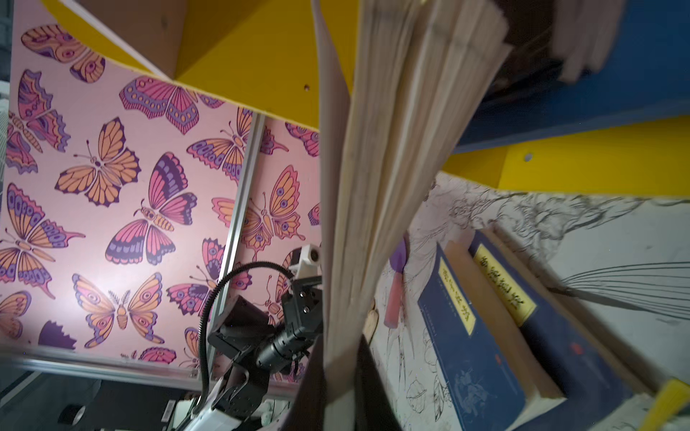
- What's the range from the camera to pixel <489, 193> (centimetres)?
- Approximately 33.9 centimetres.
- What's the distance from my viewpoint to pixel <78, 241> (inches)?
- Approximately 24.9 inches.
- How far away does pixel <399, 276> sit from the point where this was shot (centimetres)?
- Approximately 50.8 centimetres.
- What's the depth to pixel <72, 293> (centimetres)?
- Approximately 65.4 centimetres.
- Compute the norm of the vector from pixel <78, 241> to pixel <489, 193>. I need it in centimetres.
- Approximately 94.2 centimetres.
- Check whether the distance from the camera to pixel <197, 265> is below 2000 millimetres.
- Yes.
